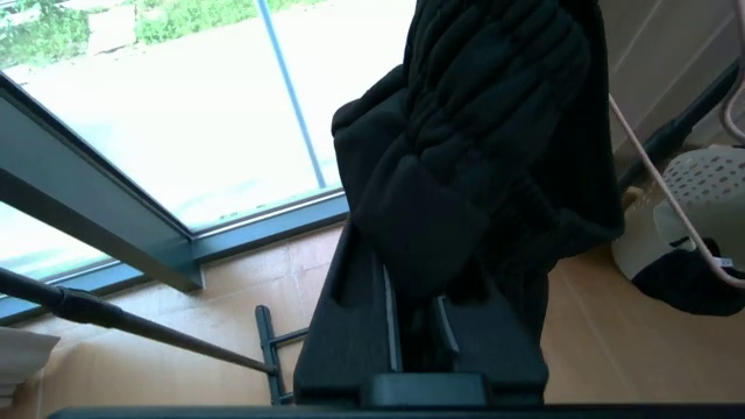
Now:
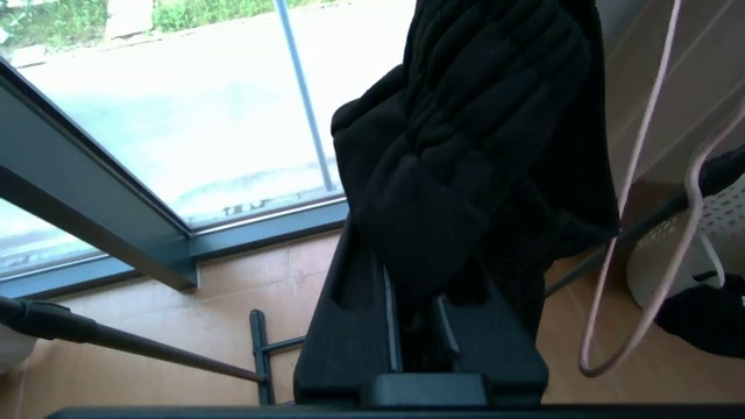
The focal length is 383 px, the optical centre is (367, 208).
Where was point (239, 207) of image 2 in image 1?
[237, 210]
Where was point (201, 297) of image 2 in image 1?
[207, 297]
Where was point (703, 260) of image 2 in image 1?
[680, 227]
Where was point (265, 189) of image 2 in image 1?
[262, 192]
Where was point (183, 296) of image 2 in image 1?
[189, 297]
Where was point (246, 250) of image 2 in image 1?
[247, 250]
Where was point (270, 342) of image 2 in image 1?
[277, 335]
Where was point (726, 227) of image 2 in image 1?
[701, 196]
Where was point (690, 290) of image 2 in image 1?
[666, 256]
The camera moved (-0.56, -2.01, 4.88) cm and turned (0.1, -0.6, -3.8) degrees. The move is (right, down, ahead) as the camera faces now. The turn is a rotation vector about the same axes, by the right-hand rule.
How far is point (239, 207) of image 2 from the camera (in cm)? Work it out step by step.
In image 1: (237, 210)
Lens distortion: small
Without the rotation = (237, 210) rotated by (-0.1, 0.6, 3.8) degrees = (242, 202)
Shift in y = 202 - 207 = -5 px, too small to triangulate
Depth ≈ 116.3 cm
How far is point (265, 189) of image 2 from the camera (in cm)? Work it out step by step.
In image 1: (262, 192)
Lens distortion: small
Without the rotation = (262, 192) rotated by (-0.1, 0.6, 3.8) degrees = (268, 186)
Shift in x = 268 - 265 = 3 px, too small to triangulate
Depth ≈ 113.1 cm
